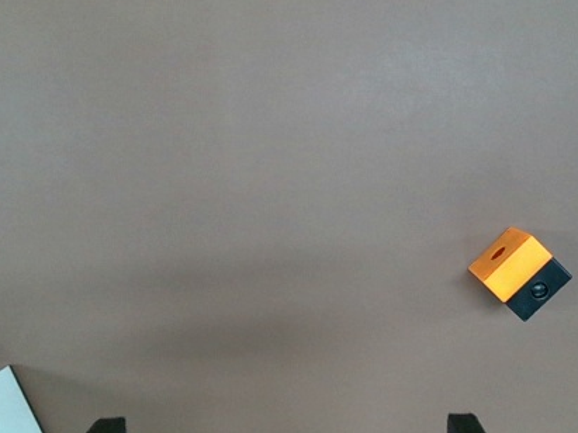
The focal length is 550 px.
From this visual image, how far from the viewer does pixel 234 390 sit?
0.688 metres

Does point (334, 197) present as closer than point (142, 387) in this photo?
Yes

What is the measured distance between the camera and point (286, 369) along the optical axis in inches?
26.70

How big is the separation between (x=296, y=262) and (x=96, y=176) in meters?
0.262

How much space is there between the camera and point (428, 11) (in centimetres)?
61.0

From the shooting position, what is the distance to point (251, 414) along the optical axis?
690 millimetres

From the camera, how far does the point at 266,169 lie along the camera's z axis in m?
0.650

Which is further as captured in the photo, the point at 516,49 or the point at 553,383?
the point at 553,383

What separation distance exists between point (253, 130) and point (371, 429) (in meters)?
0.401

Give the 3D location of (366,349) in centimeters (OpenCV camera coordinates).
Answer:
(9.6, 16.5, 66.6)

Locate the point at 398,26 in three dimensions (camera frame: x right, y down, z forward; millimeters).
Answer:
(125, -217, 615)

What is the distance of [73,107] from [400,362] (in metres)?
0.500

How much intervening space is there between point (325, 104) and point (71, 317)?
1.347ft

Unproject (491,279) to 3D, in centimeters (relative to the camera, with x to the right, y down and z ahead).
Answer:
(21.6, 6.7, 56.6)

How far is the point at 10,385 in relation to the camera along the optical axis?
690mm

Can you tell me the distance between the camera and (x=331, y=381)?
675 millimetres

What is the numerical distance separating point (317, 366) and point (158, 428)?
0.222m

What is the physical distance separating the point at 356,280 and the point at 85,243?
335 mm

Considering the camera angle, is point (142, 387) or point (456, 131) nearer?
point (456, 131)

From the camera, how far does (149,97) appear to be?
2.143ft

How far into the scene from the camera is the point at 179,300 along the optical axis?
0.680m
